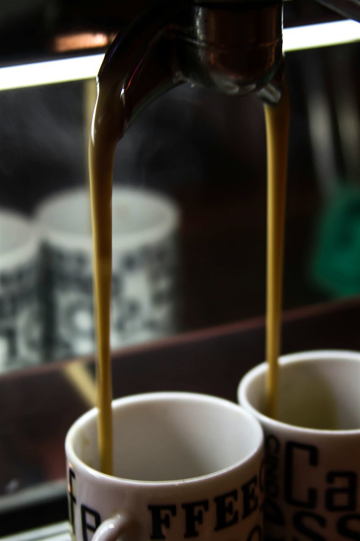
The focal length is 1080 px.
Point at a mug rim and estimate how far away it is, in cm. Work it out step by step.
Position in the image: (155, 397)
Opposite edges: (65, 448), (261, 428)
Size in the image = sqrt((261 - 65)**2 + (448 - 428)**2) = 197 px
Real size ~ 6.5 cm
Depth = focal length * real size / size in the image = 1080 * 6.5 / 197 = 35.6 cm
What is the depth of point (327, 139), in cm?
45.3
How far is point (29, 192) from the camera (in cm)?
39.4
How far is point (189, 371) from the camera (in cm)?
45.6
